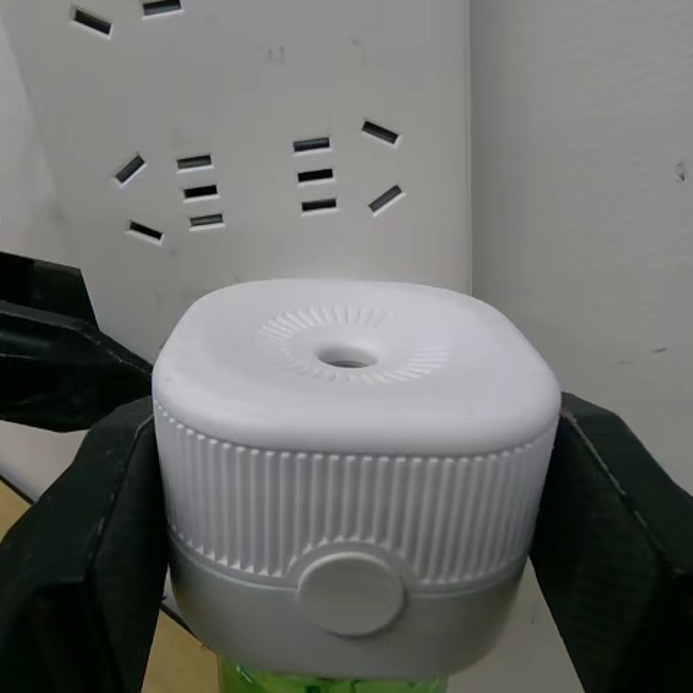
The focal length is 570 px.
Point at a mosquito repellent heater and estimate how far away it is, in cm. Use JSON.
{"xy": [352, 456], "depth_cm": 6.4}
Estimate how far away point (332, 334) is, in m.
0.092
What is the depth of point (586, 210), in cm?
12.9
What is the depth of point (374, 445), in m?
0.064
